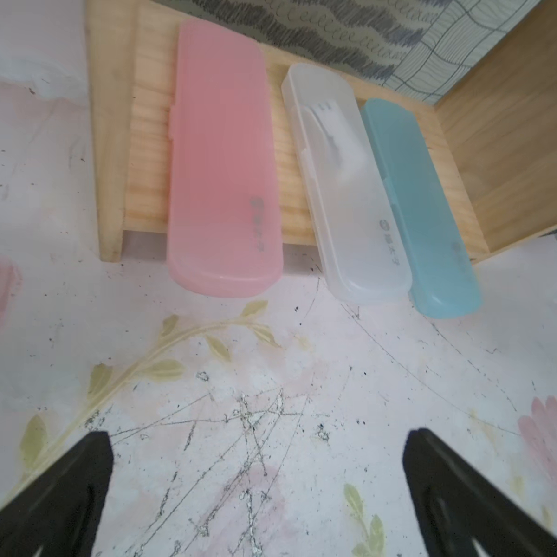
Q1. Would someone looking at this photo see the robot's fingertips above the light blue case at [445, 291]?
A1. Nope.

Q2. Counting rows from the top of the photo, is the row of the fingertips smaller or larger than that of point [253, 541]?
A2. The row number is smaller for the fingertips.

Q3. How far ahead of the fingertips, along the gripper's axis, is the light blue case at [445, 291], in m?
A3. That'd be 0.166 m.

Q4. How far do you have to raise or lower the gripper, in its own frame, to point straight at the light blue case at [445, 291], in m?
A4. The gripper should go 0.046 m down.

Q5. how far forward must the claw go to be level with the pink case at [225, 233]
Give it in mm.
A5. Roughly 124 mm.

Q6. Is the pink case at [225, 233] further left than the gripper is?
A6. Yep.

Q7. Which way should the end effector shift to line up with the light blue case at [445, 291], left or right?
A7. I'd say right.

